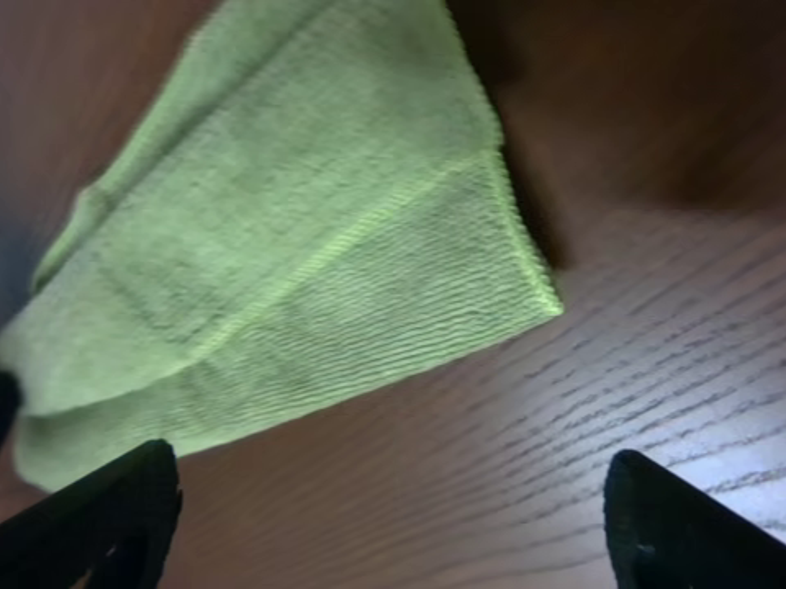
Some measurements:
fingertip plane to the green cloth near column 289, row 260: 3.8 inches
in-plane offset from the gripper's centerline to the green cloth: 1.4 inches left / 0.2 inches up
